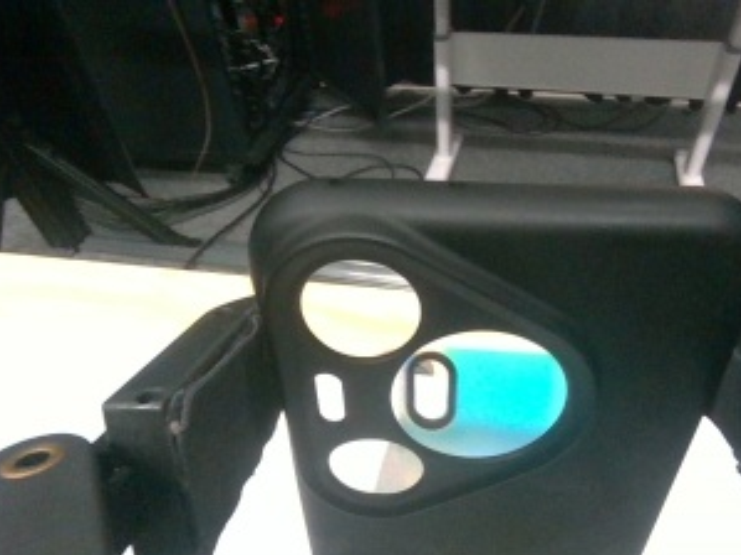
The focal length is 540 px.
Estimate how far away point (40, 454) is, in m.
0.064
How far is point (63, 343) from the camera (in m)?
0.388
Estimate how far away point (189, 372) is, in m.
0.071
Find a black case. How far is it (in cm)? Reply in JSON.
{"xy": [610, 273], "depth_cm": 7.8}
